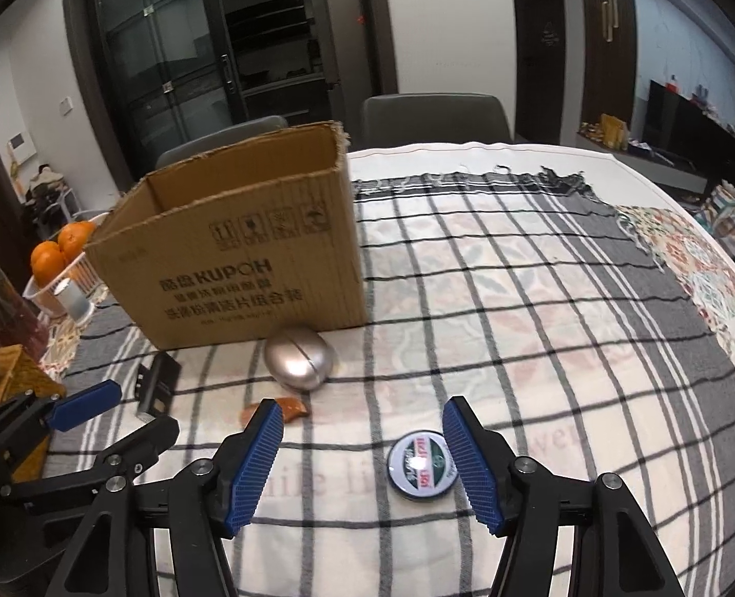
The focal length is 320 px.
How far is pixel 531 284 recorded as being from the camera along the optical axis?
30.0 cm

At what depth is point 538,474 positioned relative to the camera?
6.4 cm

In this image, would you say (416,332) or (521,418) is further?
(416,332)

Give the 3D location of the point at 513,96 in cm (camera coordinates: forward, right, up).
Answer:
(121.0, 71.5, 101.2)

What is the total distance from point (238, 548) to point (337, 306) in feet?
0.67

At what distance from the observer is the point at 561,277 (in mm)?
302

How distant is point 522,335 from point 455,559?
0.628ft

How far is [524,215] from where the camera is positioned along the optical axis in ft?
1.30

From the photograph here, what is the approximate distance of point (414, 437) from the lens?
189 mm

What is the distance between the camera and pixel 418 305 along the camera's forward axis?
29.5 centimetres

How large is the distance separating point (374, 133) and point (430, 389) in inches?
24.50

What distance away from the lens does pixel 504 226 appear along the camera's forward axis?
37.9 centimetres

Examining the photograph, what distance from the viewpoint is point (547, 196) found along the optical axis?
0.44m

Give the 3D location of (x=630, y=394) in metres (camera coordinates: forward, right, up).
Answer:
(0.195, 0.230, -0.078)

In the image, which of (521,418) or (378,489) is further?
(521,418)

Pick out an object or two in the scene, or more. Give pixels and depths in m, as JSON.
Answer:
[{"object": "open cardboard box", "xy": [239, 256], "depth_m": 0.213}, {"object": "round tin", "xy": [422, 464], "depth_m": 0.175}, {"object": "silver egg-shaped case", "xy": [298, 361], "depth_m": 0.233}]

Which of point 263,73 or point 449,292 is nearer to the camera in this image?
point 449,292

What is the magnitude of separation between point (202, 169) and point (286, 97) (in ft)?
10.25
